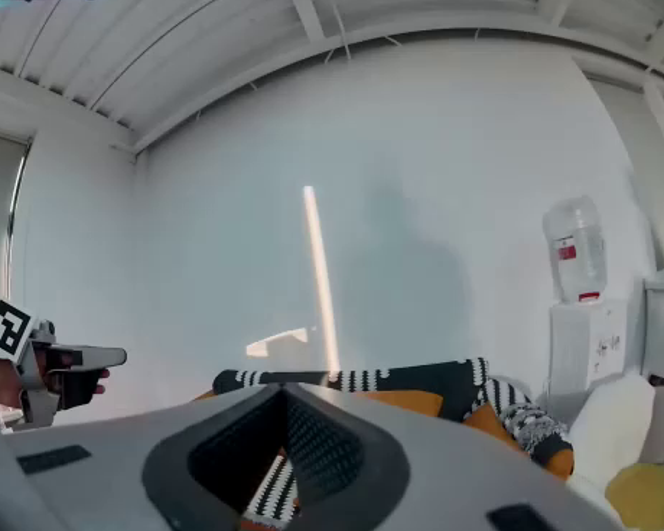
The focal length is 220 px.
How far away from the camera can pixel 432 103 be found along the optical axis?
1.15 metres

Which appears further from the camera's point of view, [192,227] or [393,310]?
[192,227]

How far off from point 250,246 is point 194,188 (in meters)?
0.76

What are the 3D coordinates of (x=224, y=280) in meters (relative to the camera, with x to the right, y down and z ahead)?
(-0.703, 0.098, 1.312)

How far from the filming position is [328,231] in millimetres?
1206

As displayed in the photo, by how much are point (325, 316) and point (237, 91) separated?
1923mm

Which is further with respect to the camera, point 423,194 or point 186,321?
point 186,321

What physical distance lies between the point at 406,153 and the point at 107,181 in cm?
240.6

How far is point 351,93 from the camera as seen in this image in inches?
49.29

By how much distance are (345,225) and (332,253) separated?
0.17 meters

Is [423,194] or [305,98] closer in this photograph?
[423,194]

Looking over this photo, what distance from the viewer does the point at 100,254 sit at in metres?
1.16

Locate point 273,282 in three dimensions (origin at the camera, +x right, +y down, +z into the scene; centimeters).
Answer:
(-34.2, 9.8, 124.5)

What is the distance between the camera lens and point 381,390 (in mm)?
996

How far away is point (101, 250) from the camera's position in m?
1.18

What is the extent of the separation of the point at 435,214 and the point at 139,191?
251.5 cm

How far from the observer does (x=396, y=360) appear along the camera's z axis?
107.8 cm

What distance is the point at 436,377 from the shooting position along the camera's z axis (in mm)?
980

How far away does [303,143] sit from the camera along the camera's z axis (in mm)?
1284

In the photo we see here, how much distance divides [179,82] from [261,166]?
1.18m

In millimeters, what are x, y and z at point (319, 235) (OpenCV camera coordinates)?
(-66, -165, 1213)

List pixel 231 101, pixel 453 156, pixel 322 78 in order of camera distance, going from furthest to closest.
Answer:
pixel 231 101 > pixel 322 78 > pixel 453 156

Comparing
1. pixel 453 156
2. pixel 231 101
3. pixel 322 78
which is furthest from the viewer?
pixel 231 101
